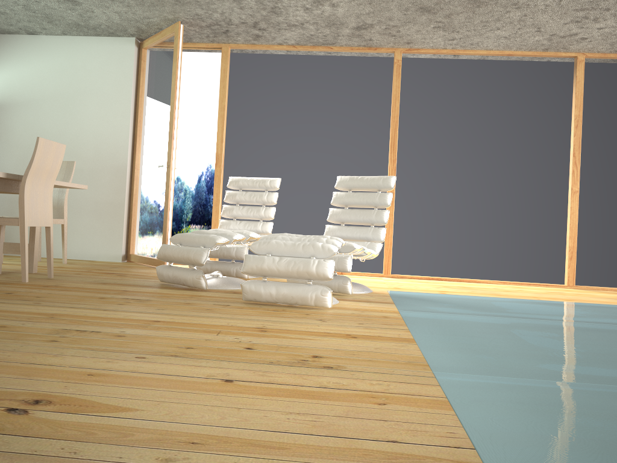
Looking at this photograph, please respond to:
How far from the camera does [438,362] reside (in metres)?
2.05

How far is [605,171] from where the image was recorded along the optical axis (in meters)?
5.52

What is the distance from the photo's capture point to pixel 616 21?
4.72 meters

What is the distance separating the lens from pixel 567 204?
5544mm

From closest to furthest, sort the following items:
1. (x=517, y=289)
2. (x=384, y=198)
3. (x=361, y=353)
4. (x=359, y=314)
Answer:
1. (x=361, y=353)
2. (x=359, y=314)
3. (x=384, y=198)
4. (x=517, y=289)

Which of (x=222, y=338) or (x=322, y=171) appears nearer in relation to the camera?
(x=222, y=338)

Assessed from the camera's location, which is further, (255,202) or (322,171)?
(322,171)

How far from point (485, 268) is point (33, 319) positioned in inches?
174

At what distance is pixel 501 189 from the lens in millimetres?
5602

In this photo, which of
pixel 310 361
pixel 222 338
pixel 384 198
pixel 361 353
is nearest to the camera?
pixel 310 361

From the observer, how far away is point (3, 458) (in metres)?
1.06

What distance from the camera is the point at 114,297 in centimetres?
324

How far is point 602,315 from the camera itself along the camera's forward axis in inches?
142

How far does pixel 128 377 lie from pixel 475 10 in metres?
4.28

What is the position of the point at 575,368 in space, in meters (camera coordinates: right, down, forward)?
(1.03, 0.59, 2.07)

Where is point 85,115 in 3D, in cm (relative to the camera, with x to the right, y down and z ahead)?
(-244, -109, 584)

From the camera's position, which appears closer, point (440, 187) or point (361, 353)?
point (361, 353)

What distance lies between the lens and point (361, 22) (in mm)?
5059

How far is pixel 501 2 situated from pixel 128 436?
4.46 m

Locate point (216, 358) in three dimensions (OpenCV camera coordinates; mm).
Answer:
(-333, 514, 1923)

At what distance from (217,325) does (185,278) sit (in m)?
1.33

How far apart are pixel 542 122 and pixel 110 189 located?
4.65 m

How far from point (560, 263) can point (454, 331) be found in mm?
3395
